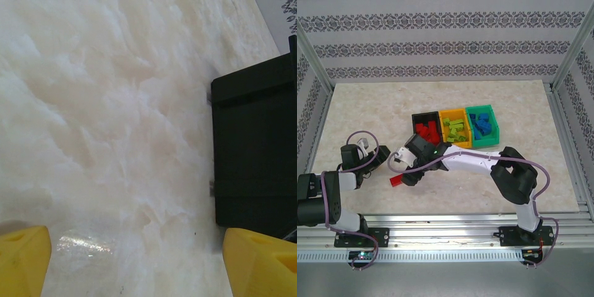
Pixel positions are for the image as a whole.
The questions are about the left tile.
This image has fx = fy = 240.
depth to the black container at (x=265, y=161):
20.1 cm
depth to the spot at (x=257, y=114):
21.5 cm
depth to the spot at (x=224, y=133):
23.5 cm
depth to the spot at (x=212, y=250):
21.0 cm
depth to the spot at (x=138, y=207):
14.8 cm
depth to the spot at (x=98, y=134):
13.3 cm
